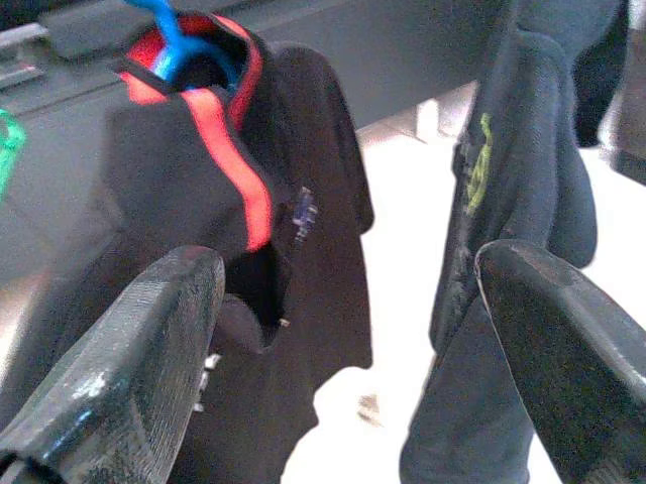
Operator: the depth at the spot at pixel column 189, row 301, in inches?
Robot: Roughly 3.1 in from the viewpoint.
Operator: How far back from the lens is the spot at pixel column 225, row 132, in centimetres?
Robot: 18.7 cm or so.
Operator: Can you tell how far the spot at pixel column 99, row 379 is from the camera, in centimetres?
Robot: 5.7 cm.
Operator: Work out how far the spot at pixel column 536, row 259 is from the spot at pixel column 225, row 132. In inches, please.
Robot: ~5.8 in
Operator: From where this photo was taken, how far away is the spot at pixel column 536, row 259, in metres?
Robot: Around 0.083 m.
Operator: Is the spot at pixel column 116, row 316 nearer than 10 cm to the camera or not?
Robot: yes
